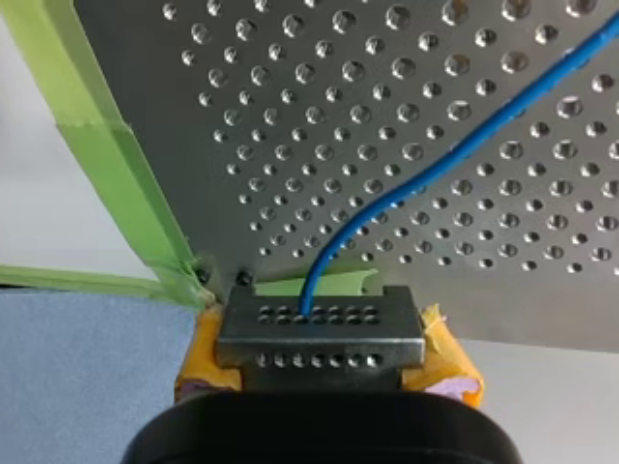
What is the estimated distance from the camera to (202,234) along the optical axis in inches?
13.51

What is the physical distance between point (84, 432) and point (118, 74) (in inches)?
16.30

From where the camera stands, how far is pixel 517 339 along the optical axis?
0.336 m

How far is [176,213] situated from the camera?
13.20 inches

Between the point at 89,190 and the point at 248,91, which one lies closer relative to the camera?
the point at 248,91

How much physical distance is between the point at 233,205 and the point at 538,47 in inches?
6.71

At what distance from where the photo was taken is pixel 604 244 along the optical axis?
0.268 metres

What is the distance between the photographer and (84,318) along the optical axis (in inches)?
18.27

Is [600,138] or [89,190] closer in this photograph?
[600,138]

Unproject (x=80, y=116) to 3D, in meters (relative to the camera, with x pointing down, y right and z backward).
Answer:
(-0.058, -0.116, -0.297)

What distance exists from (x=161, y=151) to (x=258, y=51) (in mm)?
87

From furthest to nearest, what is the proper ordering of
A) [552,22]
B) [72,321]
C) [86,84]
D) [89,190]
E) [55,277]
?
[72,321] → [55,277] → [89,190] → [86,84] → [552,22]

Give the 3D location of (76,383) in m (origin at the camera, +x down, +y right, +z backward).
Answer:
(0.136, -0.209, -0.520)

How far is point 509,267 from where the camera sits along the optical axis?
29.5 centimetres

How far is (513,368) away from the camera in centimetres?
36.8

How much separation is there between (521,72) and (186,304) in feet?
0.914

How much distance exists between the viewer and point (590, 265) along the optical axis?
280 mm
